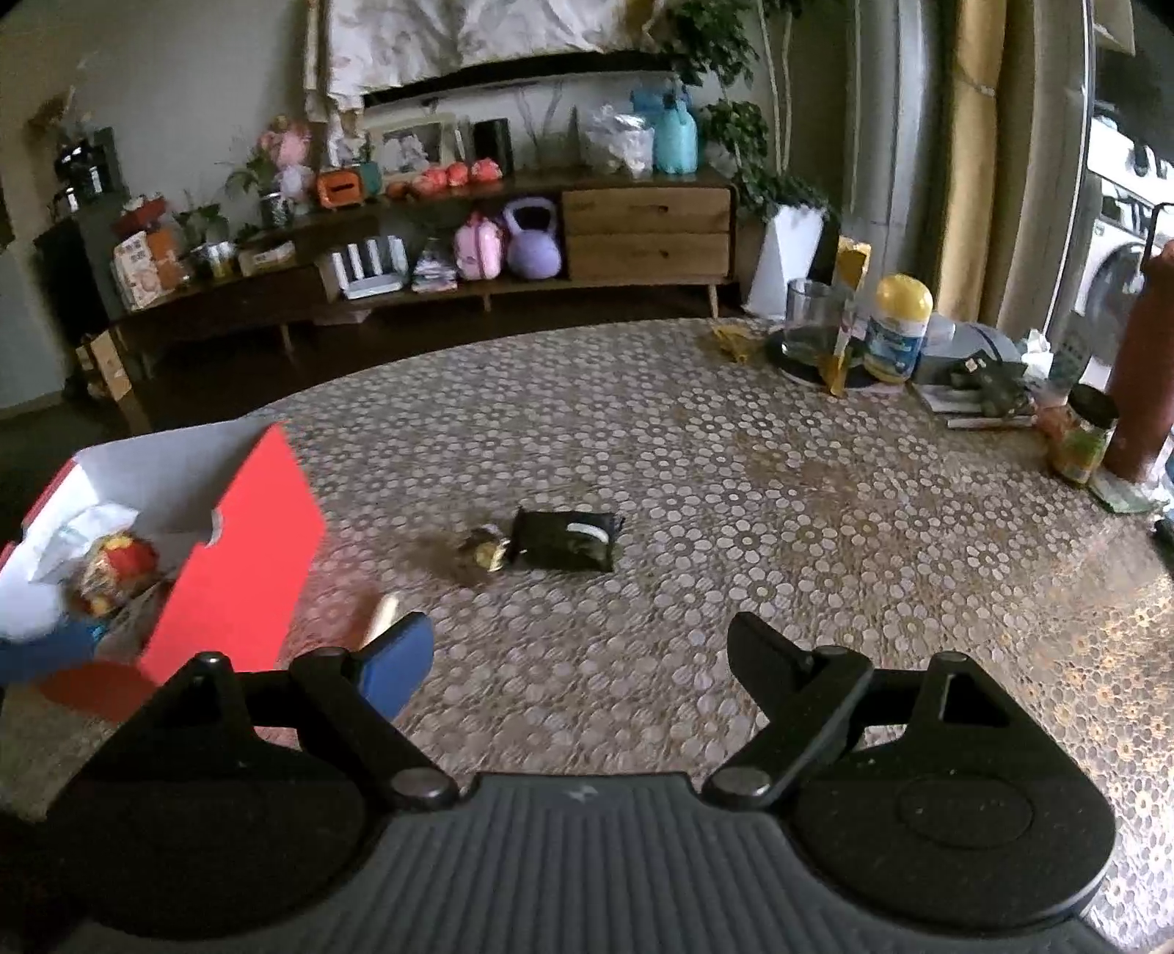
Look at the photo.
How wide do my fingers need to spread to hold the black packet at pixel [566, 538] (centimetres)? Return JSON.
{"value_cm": 4.0}
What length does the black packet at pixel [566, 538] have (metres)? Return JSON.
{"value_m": 0.071}
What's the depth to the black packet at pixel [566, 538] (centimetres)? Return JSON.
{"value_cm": 35.8}
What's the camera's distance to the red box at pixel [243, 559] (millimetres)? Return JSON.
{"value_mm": 299}
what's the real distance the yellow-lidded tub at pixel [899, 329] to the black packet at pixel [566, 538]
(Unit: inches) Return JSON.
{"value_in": 15.4}
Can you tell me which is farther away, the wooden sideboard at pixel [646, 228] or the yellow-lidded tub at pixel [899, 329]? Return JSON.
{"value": "wooden sideboard"}
